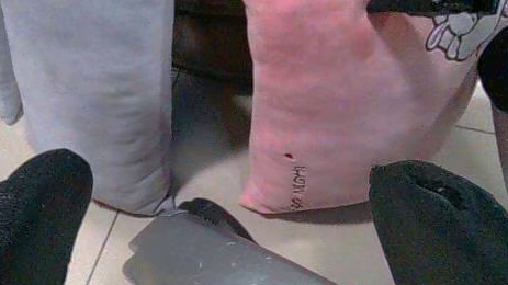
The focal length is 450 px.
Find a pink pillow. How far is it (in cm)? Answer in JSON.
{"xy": [358, 90], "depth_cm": 40.7}
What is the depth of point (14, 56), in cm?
53.7
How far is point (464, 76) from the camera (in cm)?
40.0
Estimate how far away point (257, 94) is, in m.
0.48
